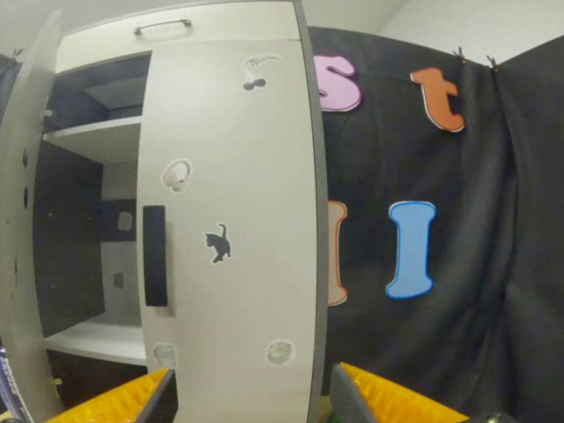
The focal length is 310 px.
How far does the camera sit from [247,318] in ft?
1.31

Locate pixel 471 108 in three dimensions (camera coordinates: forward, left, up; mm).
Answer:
(929, -714, 454)

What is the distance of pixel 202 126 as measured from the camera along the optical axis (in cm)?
43.0

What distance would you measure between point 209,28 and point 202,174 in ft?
1.13

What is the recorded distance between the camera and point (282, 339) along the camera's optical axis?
0.40m

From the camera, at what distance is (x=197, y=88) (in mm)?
441

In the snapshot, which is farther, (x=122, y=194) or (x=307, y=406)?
(x=122, y=194)

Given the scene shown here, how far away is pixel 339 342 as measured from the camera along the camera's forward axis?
796mm

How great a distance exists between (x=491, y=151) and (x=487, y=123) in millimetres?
135

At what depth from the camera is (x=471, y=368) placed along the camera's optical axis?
32.39 inches

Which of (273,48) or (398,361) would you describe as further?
(398,361)

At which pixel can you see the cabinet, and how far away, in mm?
[200,25], 476 mm

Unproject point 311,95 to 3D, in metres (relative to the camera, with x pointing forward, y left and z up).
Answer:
(0.452, -0.050, 0.209)

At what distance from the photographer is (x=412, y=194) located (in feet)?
2.83

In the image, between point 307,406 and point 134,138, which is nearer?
point 307,406

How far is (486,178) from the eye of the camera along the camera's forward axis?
2.915ft

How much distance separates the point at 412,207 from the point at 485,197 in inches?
12.28

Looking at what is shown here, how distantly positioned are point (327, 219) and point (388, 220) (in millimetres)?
480
